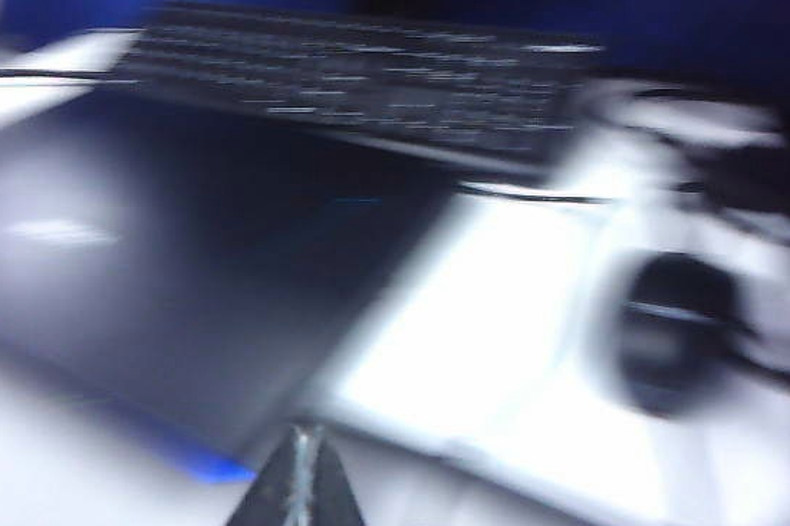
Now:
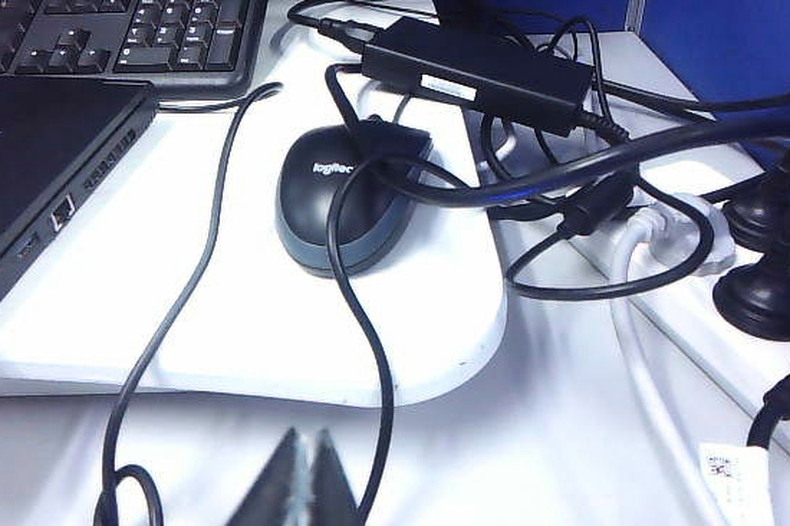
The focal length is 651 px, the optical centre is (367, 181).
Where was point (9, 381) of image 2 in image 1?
[355, 429]
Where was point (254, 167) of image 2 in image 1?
[564, 272]
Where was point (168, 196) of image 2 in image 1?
[484, 285]
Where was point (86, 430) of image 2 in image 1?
[394, 480]
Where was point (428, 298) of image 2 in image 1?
[753, 468]
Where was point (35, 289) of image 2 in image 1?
[379, 352]
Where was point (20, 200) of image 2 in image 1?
[379, 273]
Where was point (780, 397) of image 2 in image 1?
out of view
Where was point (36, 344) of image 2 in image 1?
[385, 406]
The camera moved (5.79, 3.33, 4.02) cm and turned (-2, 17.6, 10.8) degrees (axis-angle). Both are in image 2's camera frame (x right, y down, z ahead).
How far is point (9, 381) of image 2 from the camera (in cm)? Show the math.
In image 1: (355, 429)
Lens distortion: small
With the camera's turn undone = (355, 429) rotated by (2, -17.6, -10.8) degrees = (198, 430)
Disparity in x = 198 - 9 = 189 px
Pixels from centre = 198 - 367 = -169 px
Depth = (focal length * move right - pixels from centre * move ahead) / disparity = (651 * 5.79 - (-169) * 4.02) / 189 = (3769.29 - (-679.38)) / 189 = 4448.67 / 189 = 23.5 cm
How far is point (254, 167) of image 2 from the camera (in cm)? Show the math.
In image 1: (564, 272)
Lens distortion: small
With the camera's turn undone = (564, 272) rotated by (2, -17.6, -10.8) degrees = (370, 227)
Disparity in x = 370 - 254 = 116 px
Pixels from centre = 370 - 367 = 3 px
Depth = (focal length * move right - pixels from centre * move ahead) / disparity = (651 * 5.79 - 3 * 4.02) / 116 = (3769.29 - 12.06) / 116 = 3757.23 / 116 = 32.4 cm
